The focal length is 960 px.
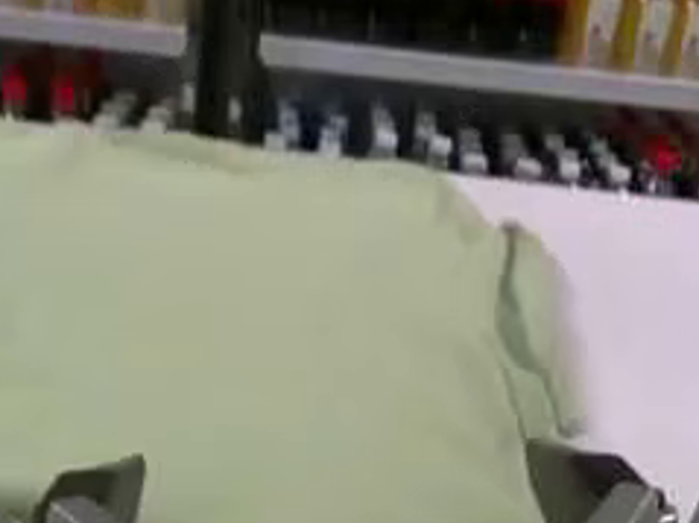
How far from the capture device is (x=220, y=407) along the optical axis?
0.385 m

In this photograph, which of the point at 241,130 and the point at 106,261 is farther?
the point at 241,130

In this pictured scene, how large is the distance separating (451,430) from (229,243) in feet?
0.649

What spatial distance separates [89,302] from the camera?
45.4cm

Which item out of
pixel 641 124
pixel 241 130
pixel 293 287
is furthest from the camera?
pixel 641 124

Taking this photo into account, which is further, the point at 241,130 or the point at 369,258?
the point at 241,130

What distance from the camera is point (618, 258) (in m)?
0.593

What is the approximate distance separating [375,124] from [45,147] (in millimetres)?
901

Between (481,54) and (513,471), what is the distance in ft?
3.607

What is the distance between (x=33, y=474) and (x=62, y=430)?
0.029 m

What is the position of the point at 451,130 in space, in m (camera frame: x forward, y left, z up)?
(1.589, -0.167, 0.217)

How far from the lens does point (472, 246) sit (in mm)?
557

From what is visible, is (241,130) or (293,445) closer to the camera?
(293,445)

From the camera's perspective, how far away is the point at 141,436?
360mm

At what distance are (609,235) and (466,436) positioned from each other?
0.287 meters

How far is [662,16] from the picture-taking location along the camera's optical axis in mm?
1371

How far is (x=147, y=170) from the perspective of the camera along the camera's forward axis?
61.8 centimetres

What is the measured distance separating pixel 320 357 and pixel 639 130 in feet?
4.199

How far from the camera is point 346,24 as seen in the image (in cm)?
139.0

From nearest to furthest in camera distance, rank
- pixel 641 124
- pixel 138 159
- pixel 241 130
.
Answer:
pixel 138 159
pixel 241 130
pixel 641 124

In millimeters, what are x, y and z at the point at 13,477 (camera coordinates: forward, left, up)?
(328, 117, -75)

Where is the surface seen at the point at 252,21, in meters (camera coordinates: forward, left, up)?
(1.322, 0.135, 0.332)

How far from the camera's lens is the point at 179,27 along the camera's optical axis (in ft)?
4.460
